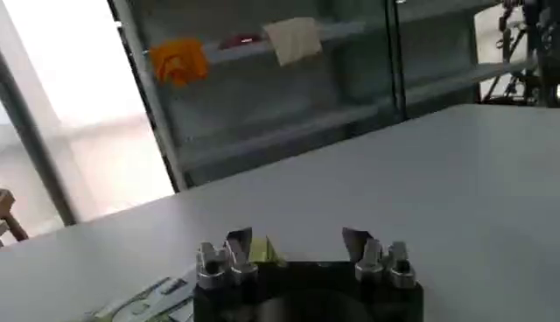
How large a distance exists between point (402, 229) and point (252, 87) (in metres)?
1.29

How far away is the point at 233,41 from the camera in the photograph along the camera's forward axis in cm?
119.1

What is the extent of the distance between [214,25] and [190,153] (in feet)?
2.17

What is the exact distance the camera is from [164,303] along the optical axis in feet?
0.97

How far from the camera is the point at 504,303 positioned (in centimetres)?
21.4

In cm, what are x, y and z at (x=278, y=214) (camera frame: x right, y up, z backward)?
(-0.3, -7.3, -42.0)

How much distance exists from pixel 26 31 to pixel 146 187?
92.8 cm

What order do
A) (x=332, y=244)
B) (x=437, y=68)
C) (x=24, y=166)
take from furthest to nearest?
(x=437, y=68), (x=24, y=166), (x=332, y=244)

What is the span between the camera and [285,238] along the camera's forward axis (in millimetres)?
357

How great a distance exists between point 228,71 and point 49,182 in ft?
3.71

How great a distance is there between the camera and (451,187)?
38.2 centimetres

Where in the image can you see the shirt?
(264, 252)

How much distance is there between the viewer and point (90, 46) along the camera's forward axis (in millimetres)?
1432

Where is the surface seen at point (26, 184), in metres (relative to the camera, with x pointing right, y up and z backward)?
(-1.362, -0.105, -1.534)

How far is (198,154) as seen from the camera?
3.875 ft

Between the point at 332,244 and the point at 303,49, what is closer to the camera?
the point at 332,244

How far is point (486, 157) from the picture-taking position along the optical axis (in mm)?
443

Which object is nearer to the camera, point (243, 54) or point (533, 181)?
point (533, 181)
